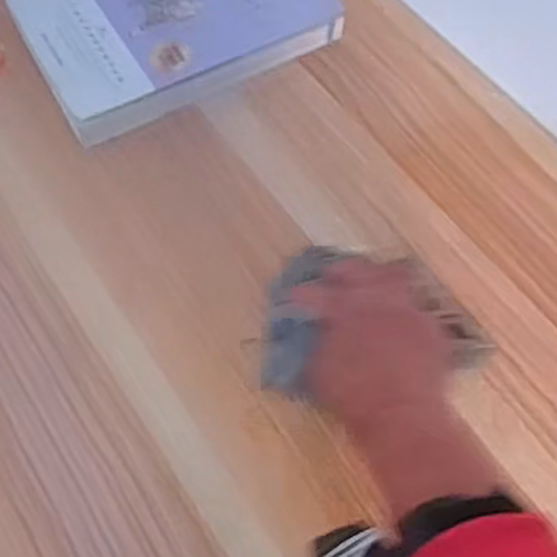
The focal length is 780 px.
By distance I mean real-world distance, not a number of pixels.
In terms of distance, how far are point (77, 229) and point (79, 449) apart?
0.533ft

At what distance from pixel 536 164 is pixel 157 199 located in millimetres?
289

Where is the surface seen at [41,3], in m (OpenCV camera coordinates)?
(-0.204, -0.237, 0.649)

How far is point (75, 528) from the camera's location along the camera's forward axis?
0.478m

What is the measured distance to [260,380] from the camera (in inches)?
20.70

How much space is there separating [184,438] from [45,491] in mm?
93

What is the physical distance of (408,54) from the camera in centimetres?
66.1

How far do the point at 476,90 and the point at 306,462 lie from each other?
33.4cm

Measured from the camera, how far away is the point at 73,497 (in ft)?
1.596

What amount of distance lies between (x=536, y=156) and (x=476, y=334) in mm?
165

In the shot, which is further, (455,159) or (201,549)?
(455,159)

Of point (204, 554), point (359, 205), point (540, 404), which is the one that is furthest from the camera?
point (359, 205)

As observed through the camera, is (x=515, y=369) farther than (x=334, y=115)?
No

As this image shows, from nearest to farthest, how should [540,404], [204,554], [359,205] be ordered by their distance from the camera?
[204,554] → [540,404] → [359,205]

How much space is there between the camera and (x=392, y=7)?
26.95 inches

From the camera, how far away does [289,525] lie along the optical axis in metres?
0.485

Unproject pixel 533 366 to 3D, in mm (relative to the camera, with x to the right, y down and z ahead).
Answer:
(167, 58, 540)

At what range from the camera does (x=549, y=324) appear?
55.5cm

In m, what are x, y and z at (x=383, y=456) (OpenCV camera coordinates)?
(0.053, 0.091, 0.415)

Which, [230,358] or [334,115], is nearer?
[230,358]

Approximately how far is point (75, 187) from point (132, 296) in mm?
106

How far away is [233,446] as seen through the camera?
508 millimetres

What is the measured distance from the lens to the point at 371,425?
1.403 ft
